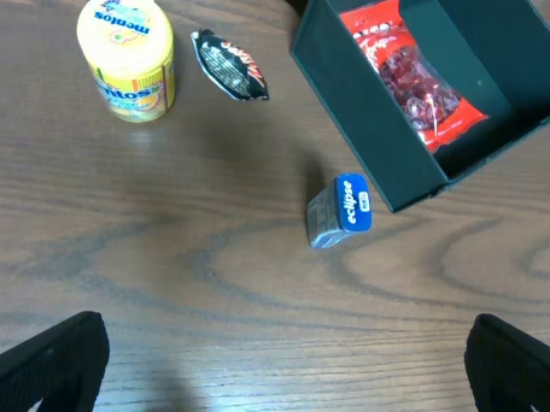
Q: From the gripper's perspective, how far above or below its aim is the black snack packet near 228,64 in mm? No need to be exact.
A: 26 mm up
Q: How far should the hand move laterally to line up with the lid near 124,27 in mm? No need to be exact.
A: 96 mm to the left
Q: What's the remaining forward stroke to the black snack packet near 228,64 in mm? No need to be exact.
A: about 277 mm
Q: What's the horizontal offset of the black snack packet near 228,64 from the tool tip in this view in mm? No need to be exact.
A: 47 mm to the left
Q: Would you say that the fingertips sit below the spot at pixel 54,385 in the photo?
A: no
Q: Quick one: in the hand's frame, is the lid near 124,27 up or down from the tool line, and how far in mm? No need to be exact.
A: 60 mm up
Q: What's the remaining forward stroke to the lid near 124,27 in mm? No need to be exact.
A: about 186 mm
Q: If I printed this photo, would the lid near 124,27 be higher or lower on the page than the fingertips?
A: higher
